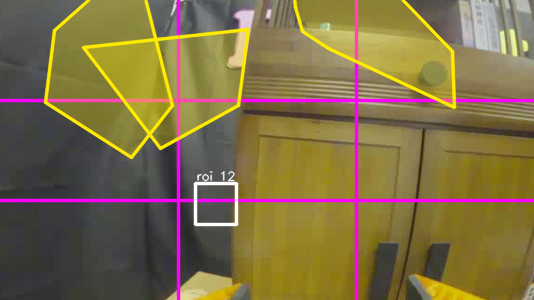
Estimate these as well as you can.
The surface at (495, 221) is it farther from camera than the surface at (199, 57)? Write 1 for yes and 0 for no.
0

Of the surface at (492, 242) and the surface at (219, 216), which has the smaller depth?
The surface at (492, 242).

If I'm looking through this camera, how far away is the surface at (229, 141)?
1178 millimeters.

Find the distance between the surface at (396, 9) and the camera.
768 millimeters.

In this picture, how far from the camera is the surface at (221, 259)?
1117 millimeters.

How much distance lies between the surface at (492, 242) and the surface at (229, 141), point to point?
989 millimeters.

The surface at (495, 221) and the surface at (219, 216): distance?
970 millimeters.

